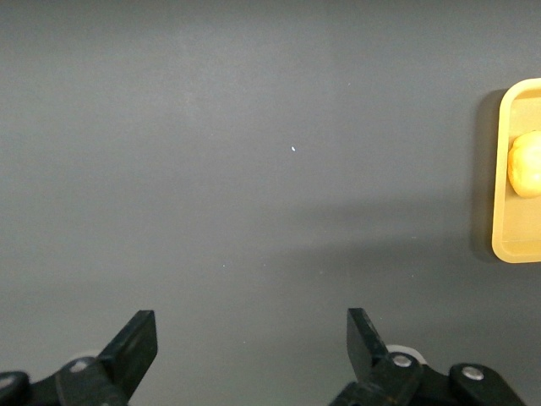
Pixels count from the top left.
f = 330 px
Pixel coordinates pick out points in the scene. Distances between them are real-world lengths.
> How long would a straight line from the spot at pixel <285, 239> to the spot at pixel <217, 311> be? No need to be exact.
0.17 meters.
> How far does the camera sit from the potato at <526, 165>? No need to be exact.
0.44 meters.
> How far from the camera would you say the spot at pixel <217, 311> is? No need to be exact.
0.55 meters.
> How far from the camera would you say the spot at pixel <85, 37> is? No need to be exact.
0.47 meters.
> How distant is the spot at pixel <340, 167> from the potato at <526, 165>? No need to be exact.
0.25 meters.
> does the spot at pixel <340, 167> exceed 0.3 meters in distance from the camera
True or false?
True.
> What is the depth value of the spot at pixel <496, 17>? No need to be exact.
0.44 meters.
